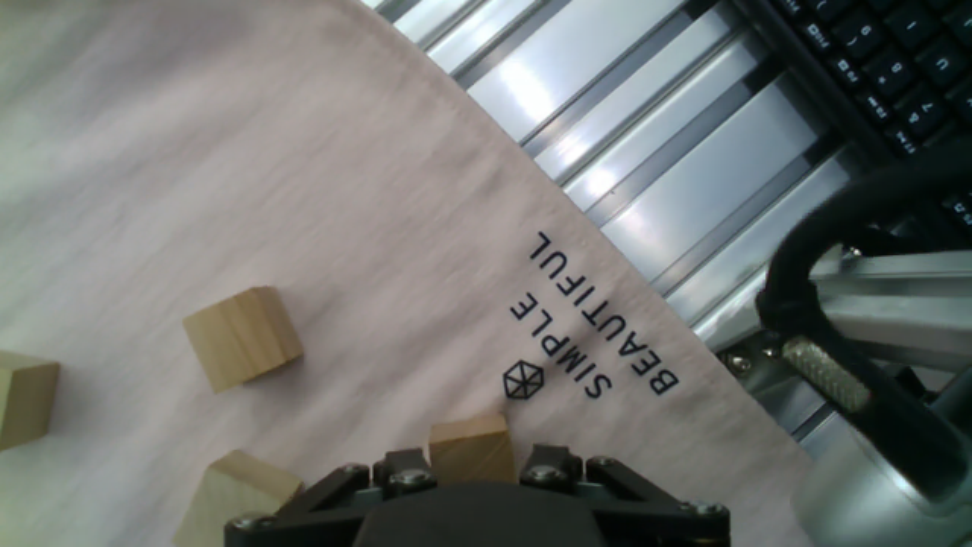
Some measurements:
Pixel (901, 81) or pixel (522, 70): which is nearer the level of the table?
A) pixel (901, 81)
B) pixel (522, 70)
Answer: B
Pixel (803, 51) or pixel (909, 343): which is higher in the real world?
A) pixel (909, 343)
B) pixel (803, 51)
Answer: A
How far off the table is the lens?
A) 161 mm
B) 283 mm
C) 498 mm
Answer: B
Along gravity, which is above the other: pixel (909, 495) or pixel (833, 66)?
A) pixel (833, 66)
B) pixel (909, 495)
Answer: B
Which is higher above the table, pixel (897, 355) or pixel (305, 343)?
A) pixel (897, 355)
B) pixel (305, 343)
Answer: A
